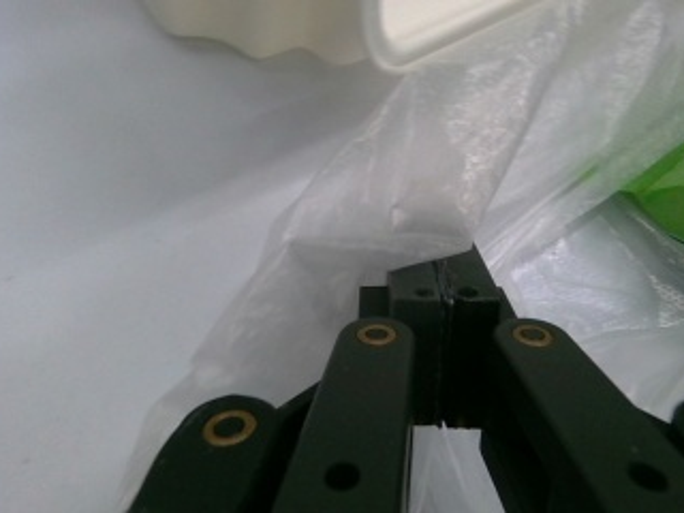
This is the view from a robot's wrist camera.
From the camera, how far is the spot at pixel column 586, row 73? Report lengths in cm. roughly 12.8 cm
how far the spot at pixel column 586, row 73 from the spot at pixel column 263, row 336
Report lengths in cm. roughly 11.5 cm
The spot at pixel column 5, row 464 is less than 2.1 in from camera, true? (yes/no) no
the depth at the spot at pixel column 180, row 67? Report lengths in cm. roughly 12.3 cm
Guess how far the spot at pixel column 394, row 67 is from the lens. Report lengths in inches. roughly 4.0 in
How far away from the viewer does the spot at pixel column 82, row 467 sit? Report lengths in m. roughly 0.091 m
